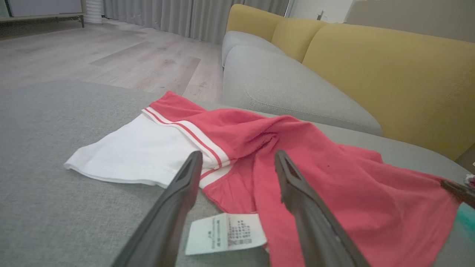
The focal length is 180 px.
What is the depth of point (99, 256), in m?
0.122
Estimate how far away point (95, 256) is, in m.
0.121
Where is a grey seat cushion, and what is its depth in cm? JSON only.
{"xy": [285, 88], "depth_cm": 63.8}
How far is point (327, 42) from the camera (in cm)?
121.4
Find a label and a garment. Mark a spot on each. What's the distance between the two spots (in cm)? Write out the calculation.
Label: pixel (224, 232), depth ~ 14.2 cm
Garment: pixel (333, 178), depth ~ 18.6 cm
Difference in the image plane ~ 11.5 cm
Depth difference = 18.6 - 14.2 = 4.4 cm
Distance = sqrt(difference in the image plane**2 + depth difference**2) = sqrt(11.5**2 + 4.4**2) = 12.3 cm
